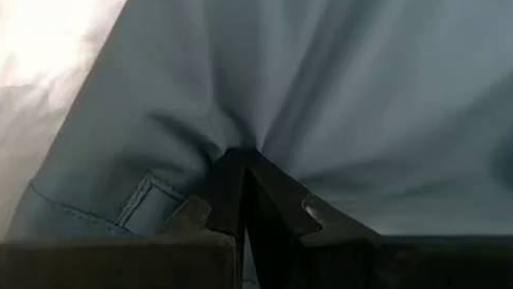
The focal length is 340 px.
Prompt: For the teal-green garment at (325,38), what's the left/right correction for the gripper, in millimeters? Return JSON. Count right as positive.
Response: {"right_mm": 29}

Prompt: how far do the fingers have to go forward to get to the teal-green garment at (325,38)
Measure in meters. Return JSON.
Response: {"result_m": 0.018}

